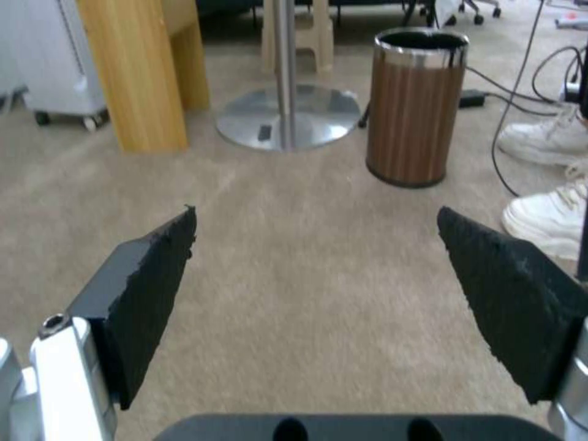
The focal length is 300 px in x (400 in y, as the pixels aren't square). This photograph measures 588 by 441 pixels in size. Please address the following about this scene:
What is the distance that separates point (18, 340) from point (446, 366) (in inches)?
27.91

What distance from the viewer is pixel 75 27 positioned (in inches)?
40.35

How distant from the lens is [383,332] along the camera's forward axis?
0.483 m

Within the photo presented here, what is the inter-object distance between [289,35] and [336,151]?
36.0 centimetres

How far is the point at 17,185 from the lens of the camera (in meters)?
0.881

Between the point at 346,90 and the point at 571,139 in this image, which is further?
the point at 346,90

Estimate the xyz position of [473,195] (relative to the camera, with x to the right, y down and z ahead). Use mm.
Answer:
(448, -42, 732)

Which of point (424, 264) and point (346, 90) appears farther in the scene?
point (346, 90)

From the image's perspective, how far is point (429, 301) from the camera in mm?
519

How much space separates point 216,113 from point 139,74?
35.3 centimetres

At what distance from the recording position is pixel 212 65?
5.764 ft

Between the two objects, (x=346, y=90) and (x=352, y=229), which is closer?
(x=352, y=229)

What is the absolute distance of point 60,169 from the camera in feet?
3.090

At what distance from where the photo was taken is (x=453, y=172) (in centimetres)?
80.9

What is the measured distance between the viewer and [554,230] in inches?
22.70

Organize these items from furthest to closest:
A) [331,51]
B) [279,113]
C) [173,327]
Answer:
[331,51] → [279,113] → [173,327]

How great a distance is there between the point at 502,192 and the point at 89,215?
3.465 ft

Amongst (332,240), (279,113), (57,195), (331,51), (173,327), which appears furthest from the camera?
(331,51)

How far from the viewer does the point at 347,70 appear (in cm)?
154.4

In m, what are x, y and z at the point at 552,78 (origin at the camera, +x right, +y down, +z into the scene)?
(1.196, -0.484, 1.353)

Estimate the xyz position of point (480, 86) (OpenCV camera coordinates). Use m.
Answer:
(0.831, -0.439, 1.307)

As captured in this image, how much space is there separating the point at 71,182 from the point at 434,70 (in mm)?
1019

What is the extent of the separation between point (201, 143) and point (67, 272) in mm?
518
